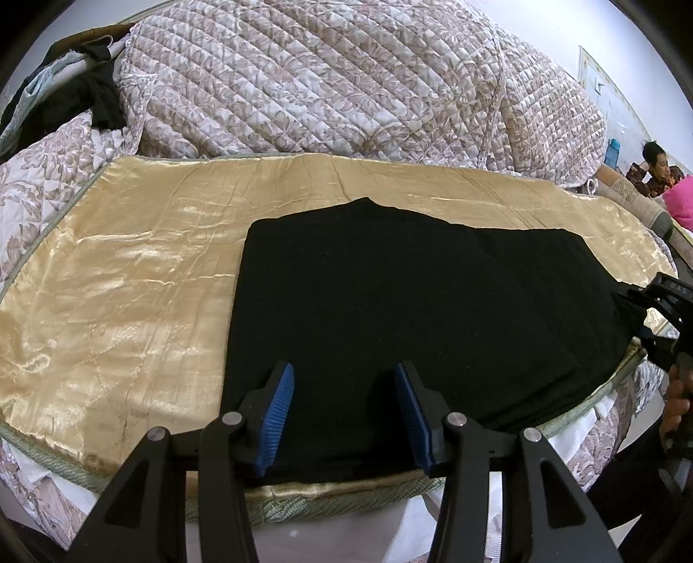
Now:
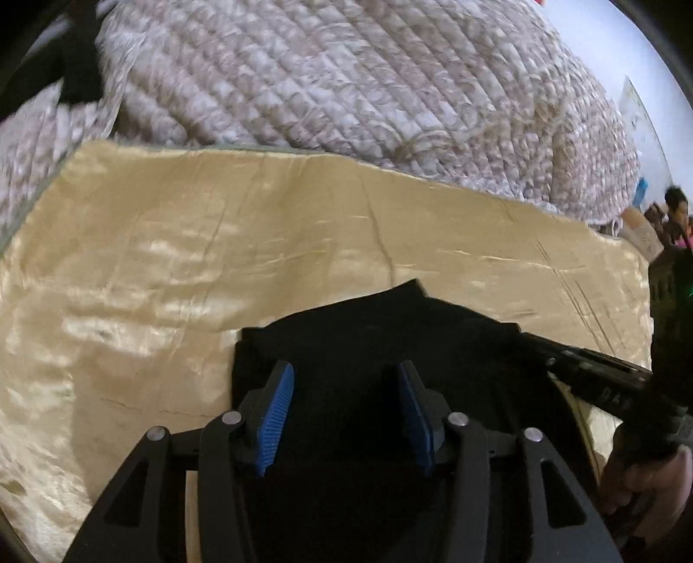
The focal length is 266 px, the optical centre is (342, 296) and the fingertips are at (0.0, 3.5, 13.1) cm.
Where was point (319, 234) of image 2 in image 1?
[302, 192]
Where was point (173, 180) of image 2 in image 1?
[194, 176]
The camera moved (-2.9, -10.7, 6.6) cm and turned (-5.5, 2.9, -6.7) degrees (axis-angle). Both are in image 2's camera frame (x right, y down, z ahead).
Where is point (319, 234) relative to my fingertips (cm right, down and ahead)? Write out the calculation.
Same point in image 1: (302, 192)
Lens distortion: too large to triangulate
Estimated depth ≈ 22.1 cm
Right of the camera = (x - centre x) · depth / focal length = (319 - 342) · 22.1 / 266 = -1.9 cm
Down from the camera = (y - centre y) · depth / focal length = (234 - 296) · 22.1 / 266 = -5.2 cm
Offset = (right, down, depth) - fingertips = (-1.9, -5.2, 22.1) - (0.0, 3.5, 13.1) = (-1.9, -8.7, 9.0) cm
Between the fingers? no
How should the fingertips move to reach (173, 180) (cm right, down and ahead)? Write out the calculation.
Same point in image 1: (194, 176)
Lens distortion: too large to triangulate
Estimated depth ≈ 22.9 cm
Right of the camera ≈ -18.5 cm
Down from the camera ≈ -12.7 cm
Offset = (right, down, depth) - fingertips = (-18.5, -12.7, 22.9) - (0.0, 3.5, 13.1) = (-18.5, -16.2, 9.8) cm
Between the fingers? no
